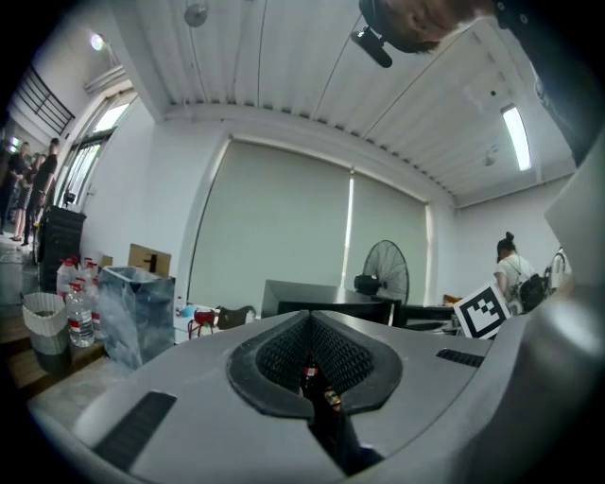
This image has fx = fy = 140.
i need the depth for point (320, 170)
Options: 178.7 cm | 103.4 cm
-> 178.7 cm
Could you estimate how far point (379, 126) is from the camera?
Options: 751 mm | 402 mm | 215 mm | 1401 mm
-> 1401 mm
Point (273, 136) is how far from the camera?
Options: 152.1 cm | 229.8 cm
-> 152.1 cm
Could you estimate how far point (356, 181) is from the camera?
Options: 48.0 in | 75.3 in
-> 75.3 in
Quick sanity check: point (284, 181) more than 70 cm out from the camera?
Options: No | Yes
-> Yes
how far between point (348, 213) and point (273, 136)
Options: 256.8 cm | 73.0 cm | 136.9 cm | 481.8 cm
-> 136.9 cm
